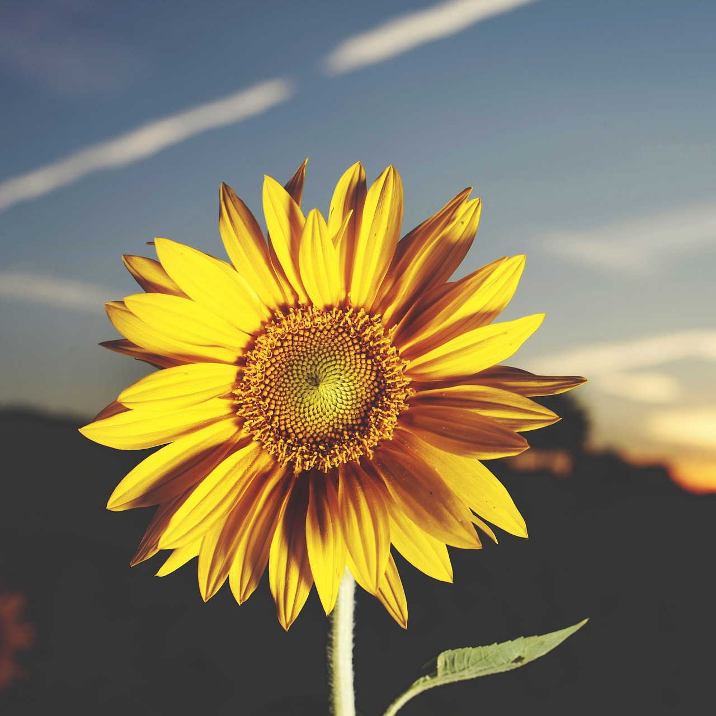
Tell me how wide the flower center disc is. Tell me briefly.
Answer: Just about 5.4 cm.
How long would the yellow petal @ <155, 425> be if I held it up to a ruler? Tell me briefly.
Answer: It comes to about 4.5 cm.
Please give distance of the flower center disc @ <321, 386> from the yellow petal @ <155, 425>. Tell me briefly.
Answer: I'd say 5.6 cm.
